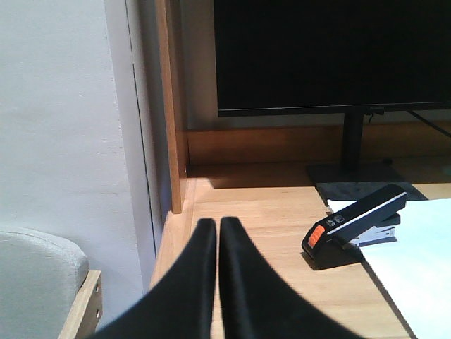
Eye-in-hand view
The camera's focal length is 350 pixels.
Edge to edge, the stapler seen at (332, 243) spans 2.3 inches.
Measured end to end, the stapler seen at (332, 243) is approximately 5.5 inches.
The 3D distance between the stapler seen at (332, 243) and the paper seen at (412, 265) comes to 3.9 inches.
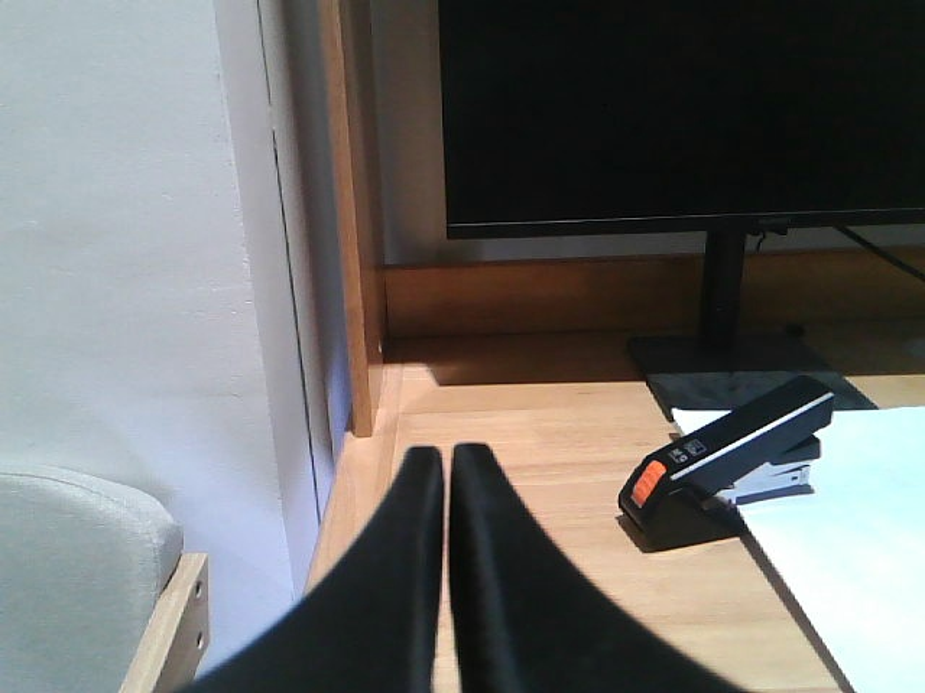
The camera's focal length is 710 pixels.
The 3D distance between the paper seen at (846, 545) and the stapler seen at (682, 497) comes to 3.8 inches.
